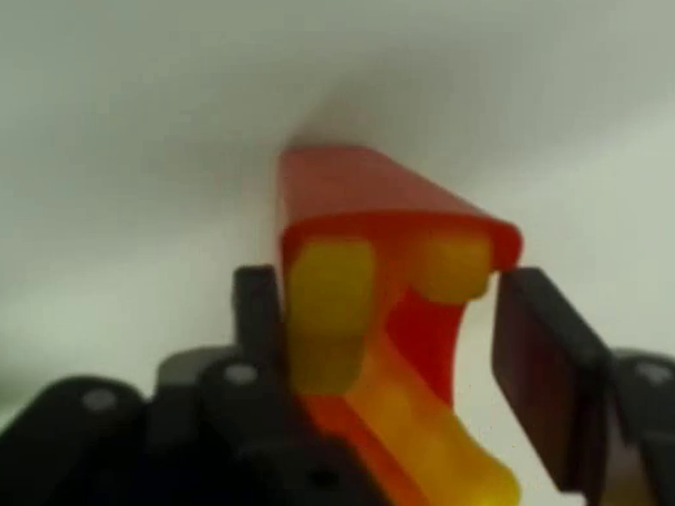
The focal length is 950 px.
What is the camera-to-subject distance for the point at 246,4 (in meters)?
0.197

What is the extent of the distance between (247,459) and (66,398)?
28 millimetres

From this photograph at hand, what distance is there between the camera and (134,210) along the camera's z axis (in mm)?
210

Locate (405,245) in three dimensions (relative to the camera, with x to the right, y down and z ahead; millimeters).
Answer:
(11, -1, 165)

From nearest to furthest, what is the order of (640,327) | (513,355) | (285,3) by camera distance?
(513,355)
(285,3)
(640,327)

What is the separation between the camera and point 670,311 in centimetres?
23.5

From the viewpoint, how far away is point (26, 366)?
22.1cm

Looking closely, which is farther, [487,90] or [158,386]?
[487,90]

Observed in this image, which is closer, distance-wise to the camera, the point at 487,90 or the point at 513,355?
the point at 513,355

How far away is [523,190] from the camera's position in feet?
0.720

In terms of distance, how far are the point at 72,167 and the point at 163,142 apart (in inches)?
0.83

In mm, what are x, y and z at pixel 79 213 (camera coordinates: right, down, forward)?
(-58, -9, 209)

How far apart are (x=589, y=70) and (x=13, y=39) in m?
0.123

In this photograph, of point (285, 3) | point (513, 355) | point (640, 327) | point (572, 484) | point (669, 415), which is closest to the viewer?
point (669, 415)

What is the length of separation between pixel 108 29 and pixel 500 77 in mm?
84

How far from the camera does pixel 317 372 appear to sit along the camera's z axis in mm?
163

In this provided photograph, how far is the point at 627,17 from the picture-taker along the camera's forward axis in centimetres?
20.8

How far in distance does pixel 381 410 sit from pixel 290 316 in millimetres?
30

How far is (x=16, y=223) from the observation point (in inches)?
8.19

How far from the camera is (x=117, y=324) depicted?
22.0 centimetres

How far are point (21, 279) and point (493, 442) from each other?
0.121 meters

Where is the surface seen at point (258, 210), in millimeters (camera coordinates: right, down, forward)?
(-18, -10, 214)
